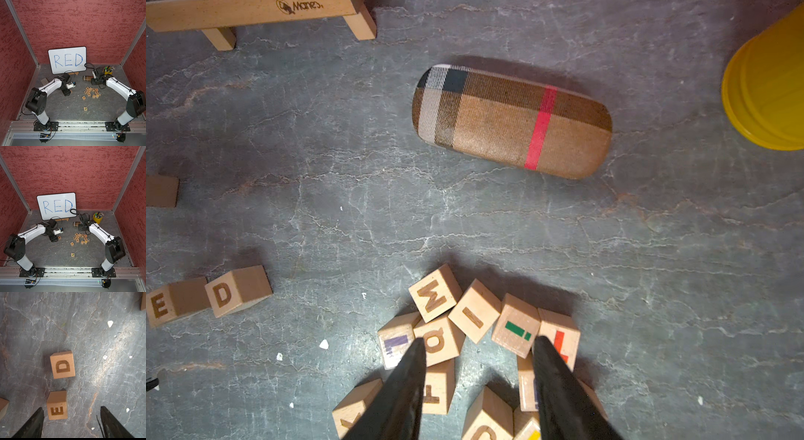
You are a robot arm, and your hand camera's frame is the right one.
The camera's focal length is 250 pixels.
Q1. What would it take, sideways and vertically, for the arm to point at the wooden stand @ column 253, row 13?
A. 18.7 cm left, 13.3 cm down
B. 18.7 cm left, 13.3 cm up
C. 18.7 cm right, 13.3 cm down
D. 18.7 cm right, 13.3 cm up
A1. B

Q2. The wooden stand @ column 253, row 13: how far in front of the fingers, along the direction the hand points?
A. 8.8 cm
B. 18.7 cm
A2. B

